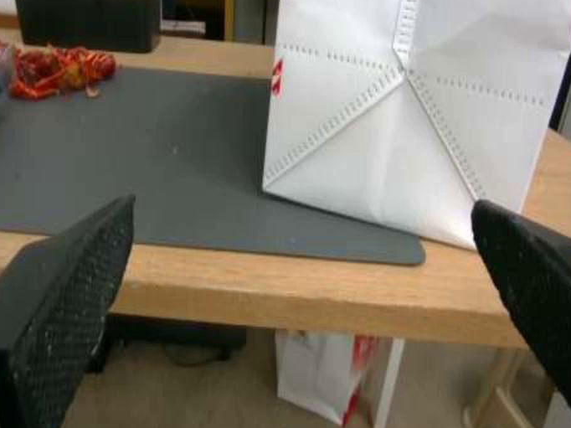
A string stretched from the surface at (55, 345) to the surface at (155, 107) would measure 46.0 cm.
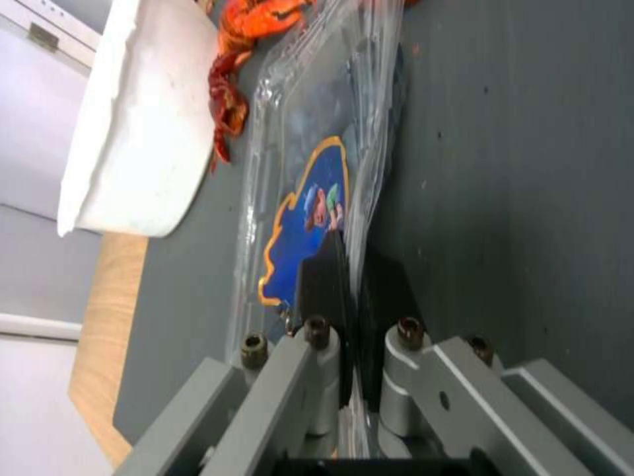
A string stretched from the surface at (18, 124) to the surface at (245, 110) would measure 73.6 cm.
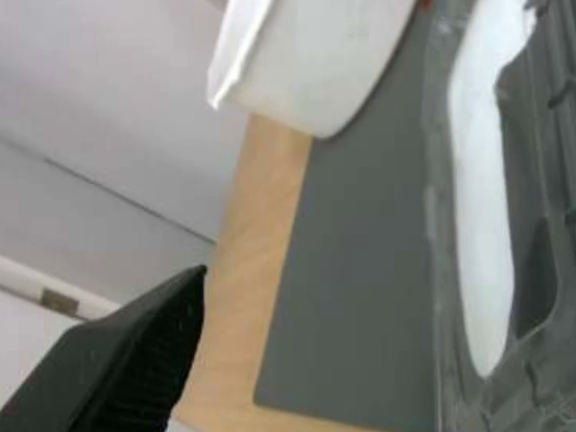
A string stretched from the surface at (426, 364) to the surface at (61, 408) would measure 16.6 cm.
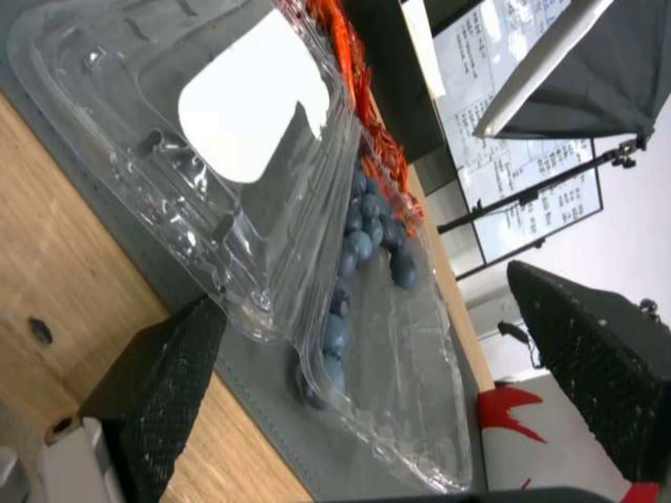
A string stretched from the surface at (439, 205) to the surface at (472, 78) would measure 82.1 cm.
